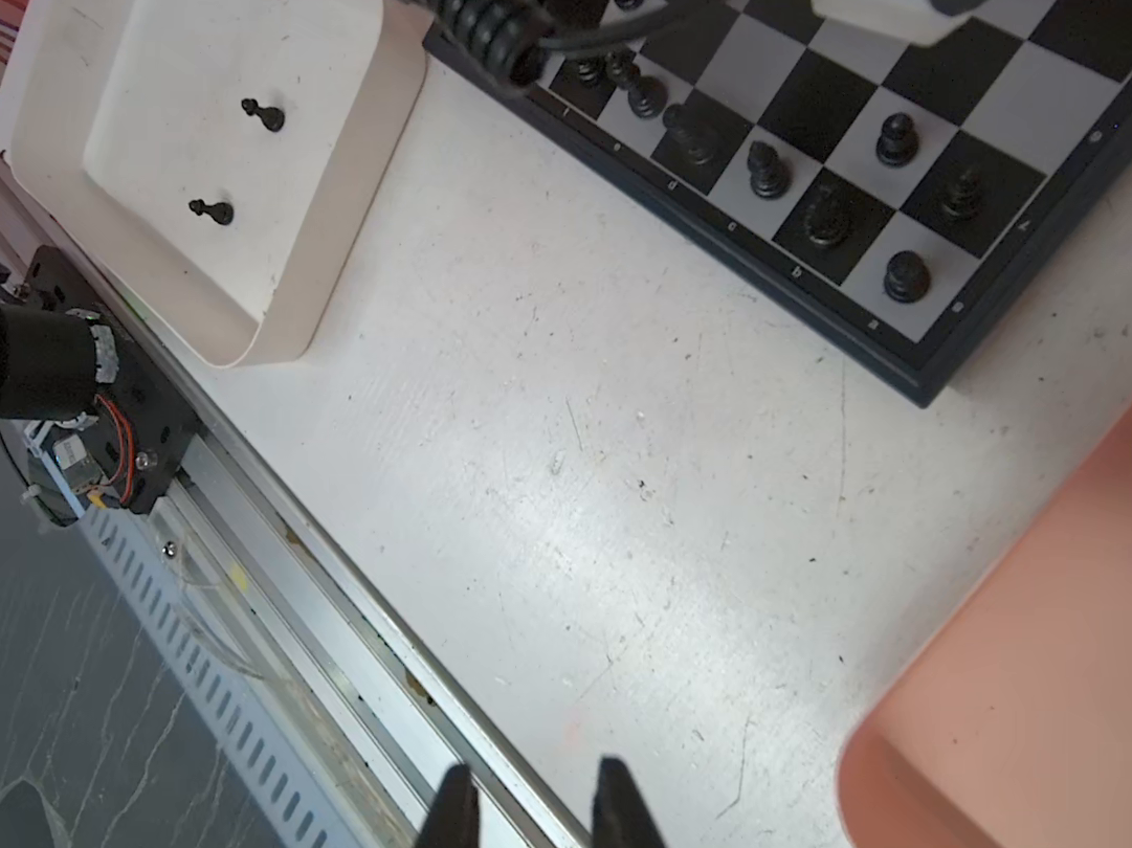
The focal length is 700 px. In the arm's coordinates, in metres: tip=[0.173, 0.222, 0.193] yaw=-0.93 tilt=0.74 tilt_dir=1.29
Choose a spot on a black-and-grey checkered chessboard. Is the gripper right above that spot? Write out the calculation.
Black-and-grey checkered chessboard: pixel (1041, 93)
Where the gripper would land: (765, 596)
Error right in the picture ≈ 0.086 m
Error up in the picture ≈ 0.143 m
Picture right, in the arm's axes = (cos(yaw), sin(yaw)) = (cos(-0.93), sin(-0.93)) = (0.598, -0.802)
Picture up, in the arm's axes = (-sin(yaw), cos(yaw)) = (0.802, 0.598)
Move = error right · picture right + error up · picture up = 0.086 · (0.598, -0.802) + 0.143 · (0.802, 0.598) = (0.166, 0.017) m
Goal = tip + move = (0.173, 0.222) + (0.166, 0.017) = (0.339, 0.239) m
Length of the move = √(0.166² + 0.017²) = 0.167 m
Lined up (within 0.02 m)? 0.167 ≥ 0.02, so no
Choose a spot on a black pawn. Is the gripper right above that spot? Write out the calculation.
Black pawn: pixel (894, 136)
Where the gripper would land: (765, 596)
Error right in the picture ≈ 0.048 m
Error up in the picture ≈ 0.138 m
Picture right, in the arm's axes = (cos(yaw), sin(yaw)) = (cos(-0.93), sin(-0.93)) = (0.598, -0.802)
Picture up, in the arm's axes = (-sin(yaw), cos(yaw)) = (0.802, 0.598)
Move = error right · picture right + error up · picture up = 0.048 · (0.598, -0.802) + 0.138 · (0.802, 0.598) = (0.139, 0.044) m
Goal = tip + move = (0.173, 0.222) + (0.139, 0.044) = (0.312, 0.266) m
Length of the move = √(0.139² + 0.044²) = 0.146 m
Lined up (within 0.02 m)? 0.146 ≥ 0.02, so no
